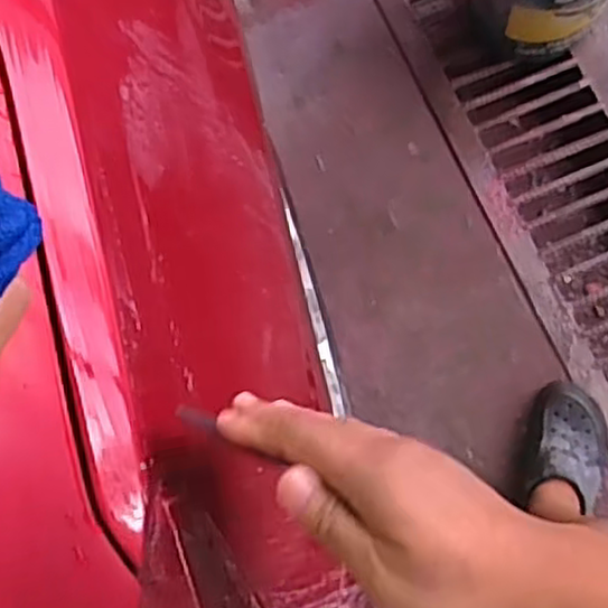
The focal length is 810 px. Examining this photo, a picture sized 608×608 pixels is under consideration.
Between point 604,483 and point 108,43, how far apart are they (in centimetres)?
102.1

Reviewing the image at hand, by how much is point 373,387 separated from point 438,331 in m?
0.14

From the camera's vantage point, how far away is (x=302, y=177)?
55.41 inches

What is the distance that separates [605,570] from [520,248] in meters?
1.02

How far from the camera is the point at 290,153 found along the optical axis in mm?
1452

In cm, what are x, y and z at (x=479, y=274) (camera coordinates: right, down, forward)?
(29.4, -4.8, 132.8)

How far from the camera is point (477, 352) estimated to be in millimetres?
1309

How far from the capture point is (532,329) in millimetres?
1300

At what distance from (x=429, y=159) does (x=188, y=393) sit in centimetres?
101.3

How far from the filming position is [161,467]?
0.44 metres

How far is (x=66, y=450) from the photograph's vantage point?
16.36 inches

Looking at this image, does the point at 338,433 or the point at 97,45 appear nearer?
the point at 338,433

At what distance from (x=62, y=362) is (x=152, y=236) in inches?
3.91

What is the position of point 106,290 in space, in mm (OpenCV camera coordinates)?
(-104, -8, 441)

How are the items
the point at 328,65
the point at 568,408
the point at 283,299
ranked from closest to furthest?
the point at 283,299 → the point at 568,408 → the point at 328,65

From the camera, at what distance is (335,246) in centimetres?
135.7

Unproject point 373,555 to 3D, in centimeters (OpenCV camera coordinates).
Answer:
(3.0, 10.8, 35.4)

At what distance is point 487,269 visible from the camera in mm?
1327

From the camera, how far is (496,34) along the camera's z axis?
1332mm

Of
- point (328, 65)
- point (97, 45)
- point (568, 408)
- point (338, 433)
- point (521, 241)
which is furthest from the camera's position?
point (328, 65)

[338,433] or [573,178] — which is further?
[573,178]

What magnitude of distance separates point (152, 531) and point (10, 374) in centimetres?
10.7
